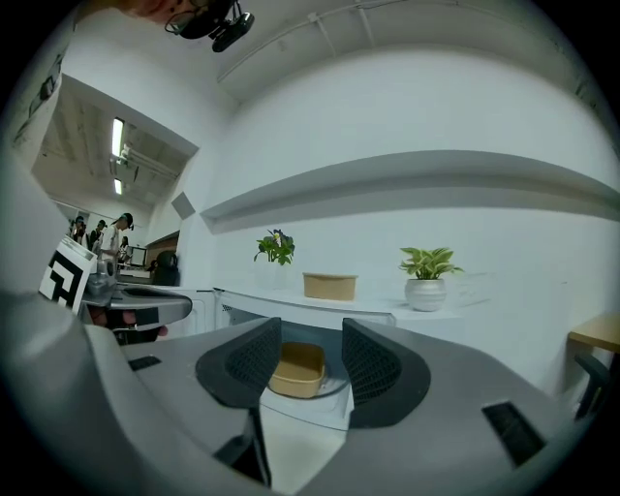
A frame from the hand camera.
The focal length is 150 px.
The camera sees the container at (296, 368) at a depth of 11.6 inches.
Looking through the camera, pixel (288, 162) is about 26.0 inches away.
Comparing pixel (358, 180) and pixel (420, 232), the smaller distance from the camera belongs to pixel (420, 232).
